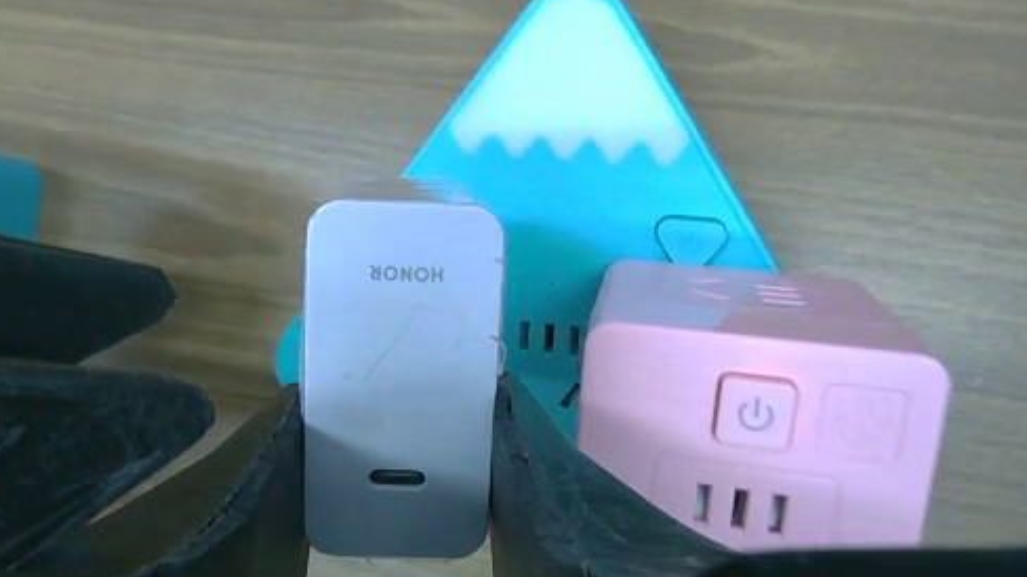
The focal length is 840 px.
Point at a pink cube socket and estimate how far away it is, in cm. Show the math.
Pixel: (771, 407)
Edge pixels: (581, 397), (942, 426)
Apparent size = √((942 − 581)² + (426 − 397)²) = 362 px
Physical size ≈ 5.9 cm
Distance = focal length × physical size ÷ apparent size = 840 × 5.9 ÷ 362 = 13.7 cm
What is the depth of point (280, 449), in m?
0.113
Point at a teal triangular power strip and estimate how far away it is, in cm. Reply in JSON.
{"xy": [569, 135], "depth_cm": 20.2}
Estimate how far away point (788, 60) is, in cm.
23.4
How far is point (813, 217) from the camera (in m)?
0.230
